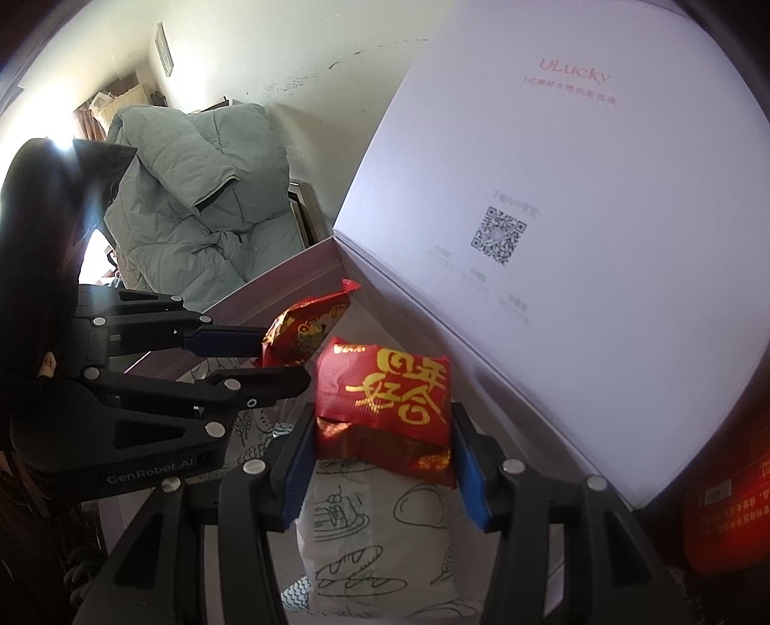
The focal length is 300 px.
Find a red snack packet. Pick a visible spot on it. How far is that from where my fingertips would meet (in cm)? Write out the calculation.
Where the fingertips would meet: pixel (384, 414), depth ≈ 12.9 cm
Red snack packet: pixel (380, 400), depth ≈ 9.5 cm
Ahead = object depth - fingertip depth = 9.5 - 12.9 = -3.4 cm
Right of the fingertips ≈ -0.2 cm
Down from the fingertips ≈ -1.5 cm
Distance = √(ahead² + right² + down²) = √((-3.4)² + (-0.2)² + (-1.5)²) = 3.7 cm
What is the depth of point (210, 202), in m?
0.502
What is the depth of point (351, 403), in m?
0.098
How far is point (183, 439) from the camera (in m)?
0.074
